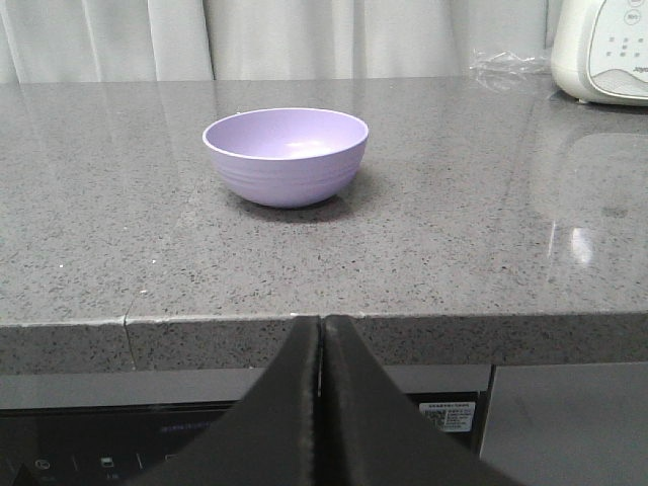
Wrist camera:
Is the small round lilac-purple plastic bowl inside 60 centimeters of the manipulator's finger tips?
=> yep
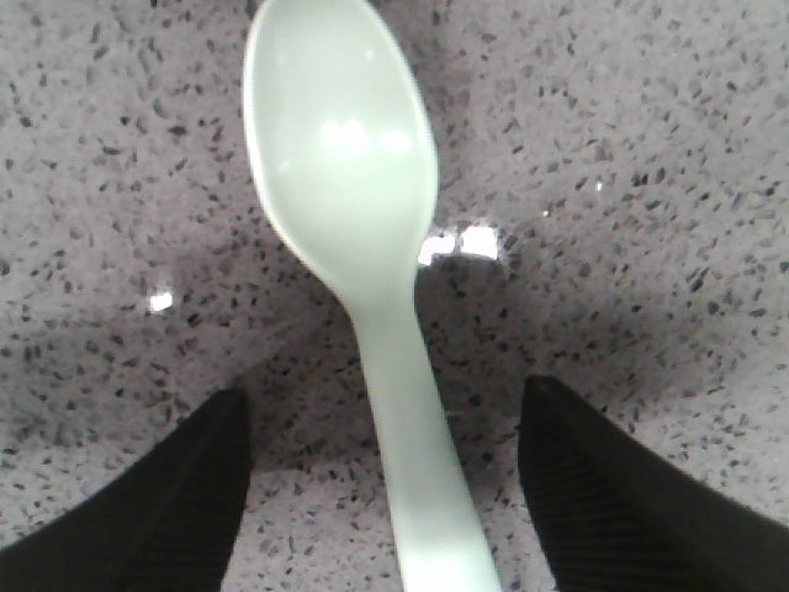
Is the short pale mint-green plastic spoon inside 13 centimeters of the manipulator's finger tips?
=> yep
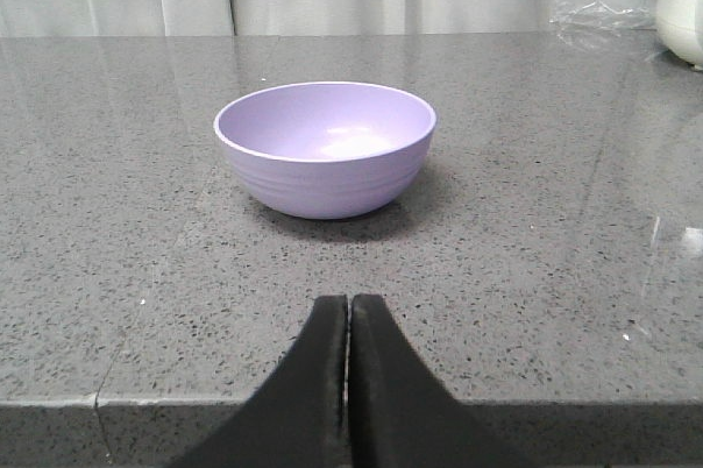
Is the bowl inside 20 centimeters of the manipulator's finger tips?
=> nope
